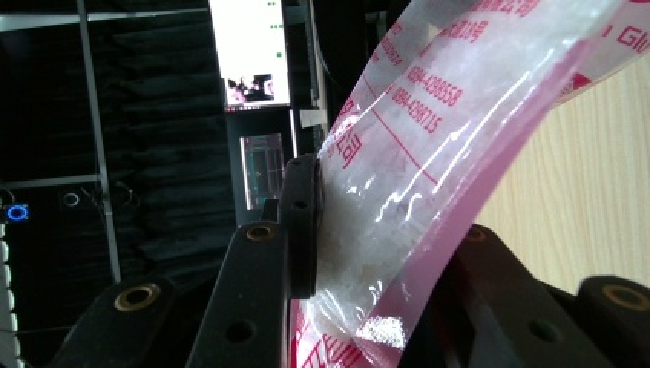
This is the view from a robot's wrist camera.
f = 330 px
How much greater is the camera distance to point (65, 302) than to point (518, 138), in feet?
about 7.0 ft
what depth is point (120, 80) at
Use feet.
about 6.9 ft
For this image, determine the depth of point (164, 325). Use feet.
about 0.2 ft
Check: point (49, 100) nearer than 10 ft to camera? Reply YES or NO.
YES
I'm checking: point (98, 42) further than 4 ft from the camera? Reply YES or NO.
YES
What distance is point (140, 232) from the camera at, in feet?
about 7.1 ft
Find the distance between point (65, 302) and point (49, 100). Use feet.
about 4.3 ft
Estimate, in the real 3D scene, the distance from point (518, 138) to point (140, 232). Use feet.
about 8.1 ft
